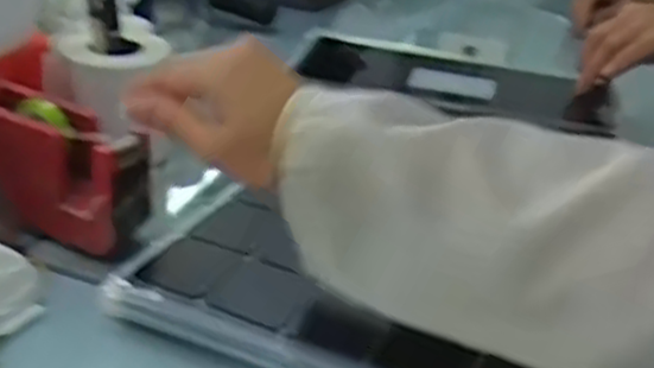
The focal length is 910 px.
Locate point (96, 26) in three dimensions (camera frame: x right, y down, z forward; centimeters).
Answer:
(-17.5, -11.9, 70.1)

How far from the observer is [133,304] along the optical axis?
1.719 feet

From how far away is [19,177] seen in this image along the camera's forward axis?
60.5cm

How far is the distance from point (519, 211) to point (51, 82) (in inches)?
16.91

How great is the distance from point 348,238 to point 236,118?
8.4cm

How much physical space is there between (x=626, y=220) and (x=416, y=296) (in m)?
0.110

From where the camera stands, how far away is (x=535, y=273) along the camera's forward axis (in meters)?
0.416

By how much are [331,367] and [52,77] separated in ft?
1.168

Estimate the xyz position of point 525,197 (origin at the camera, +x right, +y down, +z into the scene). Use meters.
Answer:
(0.089, 0.007, 0.413)

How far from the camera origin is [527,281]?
16.56 inches

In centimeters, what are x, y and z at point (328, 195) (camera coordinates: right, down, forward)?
(0.0, 0.6, 44.2)

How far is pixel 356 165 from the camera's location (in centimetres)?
43.8

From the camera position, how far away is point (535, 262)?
0.415 metres

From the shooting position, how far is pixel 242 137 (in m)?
0.468

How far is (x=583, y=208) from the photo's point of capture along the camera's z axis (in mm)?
401

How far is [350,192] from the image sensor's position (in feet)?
1.431

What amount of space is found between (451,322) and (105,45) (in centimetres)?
37.8
